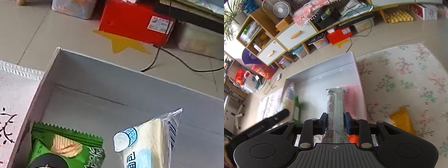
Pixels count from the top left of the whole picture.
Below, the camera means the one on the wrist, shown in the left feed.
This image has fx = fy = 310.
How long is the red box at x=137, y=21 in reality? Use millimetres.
That's around 225 mm.
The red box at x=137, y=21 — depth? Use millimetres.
Approximately 945 mm.
